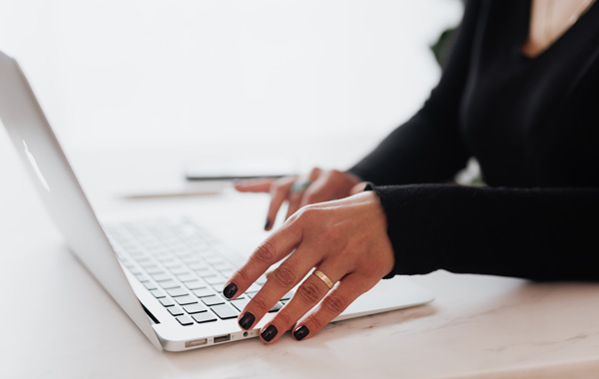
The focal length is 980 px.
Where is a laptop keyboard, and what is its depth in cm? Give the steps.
Position in the image: (182, 268)
Endpoints: (110, 224), (278, 310)
Size in the image = √((278 - 110)² + (310 - 224)²) = 189 px
True size ≈ 17.0 cm
Depth = focal length × true size / size in the image = 980 × 17.0 / 189 = 88.1 cm
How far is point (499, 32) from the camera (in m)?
1.15
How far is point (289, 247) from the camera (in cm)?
76.5
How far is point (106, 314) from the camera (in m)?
0.79
